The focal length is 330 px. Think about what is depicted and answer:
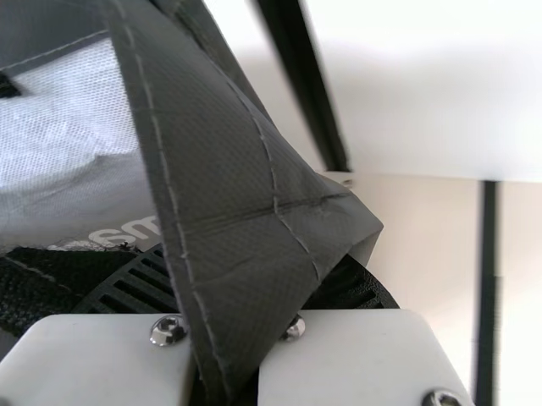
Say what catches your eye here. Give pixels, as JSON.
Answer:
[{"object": "bag", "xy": [229, 178]}]

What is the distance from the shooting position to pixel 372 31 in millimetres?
252

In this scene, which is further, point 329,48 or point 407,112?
point 407,112

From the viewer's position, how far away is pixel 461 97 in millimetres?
290

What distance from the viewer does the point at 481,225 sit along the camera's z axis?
37.9 centimetres

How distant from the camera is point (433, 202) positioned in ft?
1.34

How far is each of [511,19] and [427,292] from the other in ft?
0.88

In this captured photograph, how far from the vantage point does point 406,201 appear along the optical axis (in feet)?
1.38

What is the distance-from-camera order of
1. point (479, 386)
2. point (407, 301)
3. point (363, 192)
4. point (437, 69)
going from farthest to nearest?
point (363, 192) → point (407, 301) → point (479, 386) → point (437, 69)

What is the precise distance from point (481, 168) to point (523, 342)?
18.5 cm

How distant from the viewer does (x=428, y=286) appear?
371 mm

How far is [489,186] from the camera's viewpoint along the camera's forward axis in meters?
0.39

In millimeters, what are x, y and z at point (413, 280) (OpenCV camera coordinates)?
(163, 89, 380)

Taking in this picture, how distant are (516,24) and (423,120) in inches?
4.57

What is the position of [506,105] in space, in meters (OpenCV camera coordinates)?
(0.203, -0.084, 0.285)

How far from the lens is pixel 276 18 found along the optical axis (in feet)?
0.85

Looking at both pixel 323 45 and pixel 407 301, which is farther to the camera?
pixel 407 301

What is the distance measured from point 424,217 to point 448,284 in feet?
0.27
